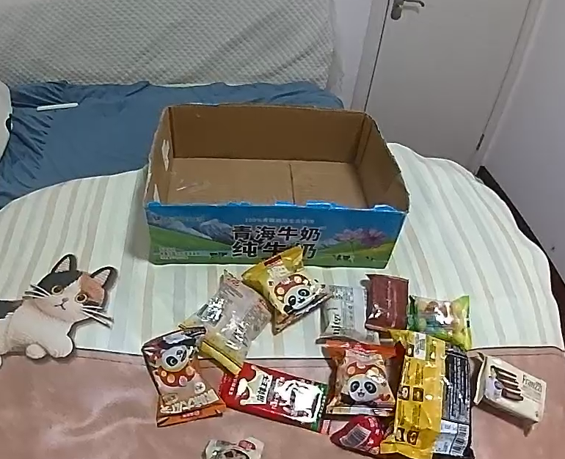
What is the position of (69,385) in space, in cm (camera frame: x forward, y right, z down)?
(40.2, -21.7, 15.3)

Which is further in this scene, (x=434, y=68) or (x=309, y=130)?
(x=434, y=68)

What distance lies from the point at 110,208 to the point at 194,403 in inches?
11.03

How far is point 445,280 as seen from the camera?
0.56 metres

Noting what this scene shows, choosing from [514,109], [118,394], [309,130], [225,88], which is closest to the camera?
[118,394]

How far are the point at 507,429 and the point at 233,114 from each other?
0.53m

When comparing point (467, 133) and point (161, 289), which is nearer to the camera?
point (161, 289)

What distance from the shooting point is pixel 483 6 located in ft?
5.89

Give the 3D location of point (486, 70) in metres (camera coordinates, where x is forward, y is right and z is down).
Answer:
(2.034, 1.039, -0.858)

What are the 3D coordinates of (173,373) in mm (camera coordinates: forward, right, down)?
(424, -108, 143)

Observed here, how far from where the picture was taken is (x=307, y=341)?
1.530ft

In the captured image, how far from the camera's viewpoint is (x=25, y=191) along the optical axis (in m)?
1.12

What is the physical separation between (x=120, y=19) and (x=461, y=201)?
147.2 cm

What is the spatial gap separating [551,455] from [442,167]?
0.49m

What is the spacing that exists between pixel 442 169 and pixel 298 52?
1.25 m

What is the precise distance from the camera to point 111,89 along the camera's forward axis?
1.63 metres

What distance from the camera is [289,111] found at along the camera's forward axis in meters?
0.63

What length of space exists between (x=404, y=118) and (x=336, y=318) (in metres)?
1.91

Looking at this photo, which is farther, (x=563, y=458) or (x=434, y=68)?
(x=434, y=68)

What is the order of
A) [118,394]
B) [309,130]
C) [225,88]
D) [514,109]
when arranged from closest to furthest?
[118,394], [309,130], [225,88], [514,109]

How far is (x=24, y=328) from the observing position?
0.42 metres

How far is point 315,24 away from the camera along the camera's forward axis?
1736 millimetres

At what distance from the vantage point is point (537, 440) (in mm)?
421
